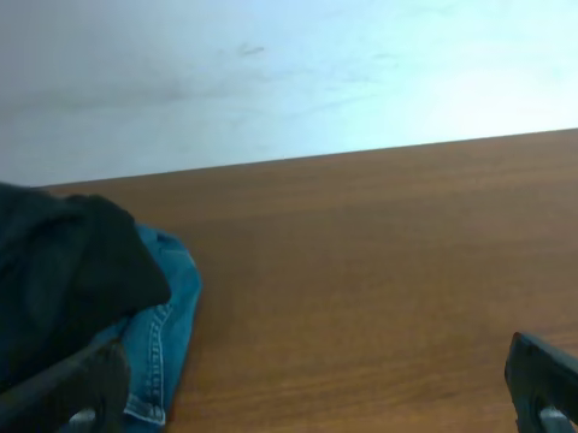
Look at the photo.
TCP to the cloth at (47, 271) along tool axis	12.9 cm
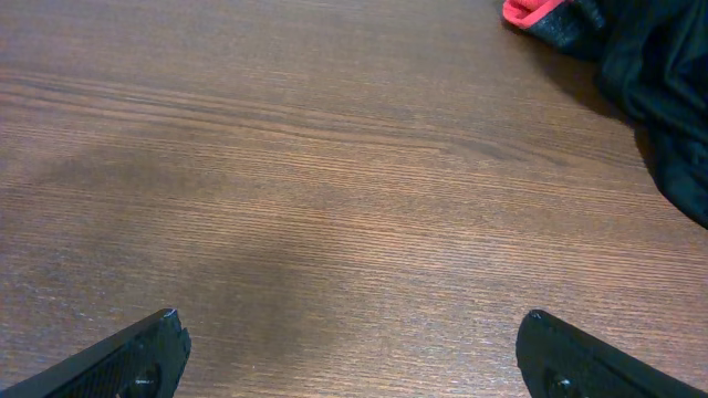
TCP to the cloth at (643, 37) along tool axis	23.4 cm
